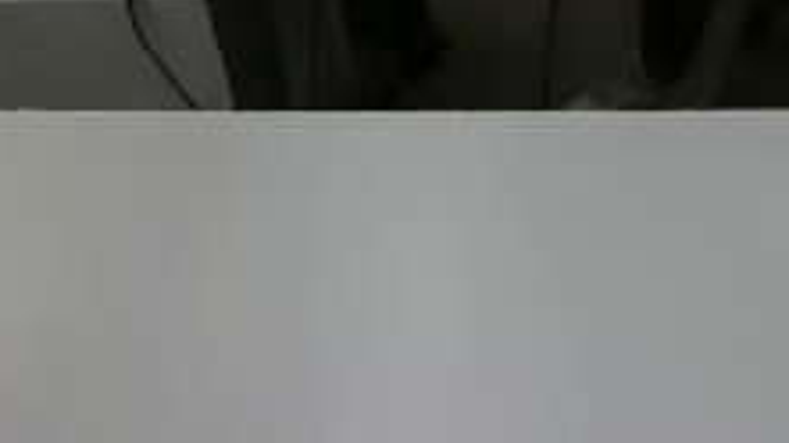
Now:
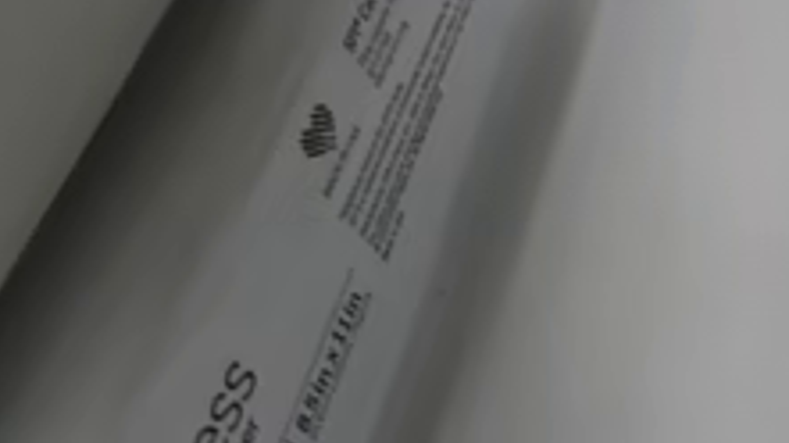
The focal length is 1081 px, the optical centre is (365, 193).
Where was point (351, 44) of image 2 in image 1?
out of view
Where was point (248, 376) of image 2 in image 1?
out of view
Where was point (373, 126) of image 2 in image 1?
out of view
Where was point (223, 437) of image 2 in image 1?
out of view
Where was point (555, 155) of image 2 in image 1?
out of view
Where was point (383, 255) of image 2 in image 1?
out of view
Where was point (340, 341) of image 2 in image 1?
out of view
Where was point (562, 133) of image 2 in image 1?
out of view
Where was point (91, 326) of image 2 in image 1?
out of view
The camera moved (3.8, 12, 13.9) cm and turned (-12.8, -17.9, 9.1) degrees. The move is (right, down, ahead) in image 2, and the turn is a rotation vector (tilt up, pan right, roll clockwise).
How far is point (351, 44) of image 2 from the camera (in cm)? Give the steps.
In image 1: out of view, so can't triangulate
Depth ≈ 16.7 cm
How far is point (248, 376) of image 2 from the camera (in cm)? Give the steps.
In image 1: out of view, so can't triangulate
Depth ≈ 14.8 cm
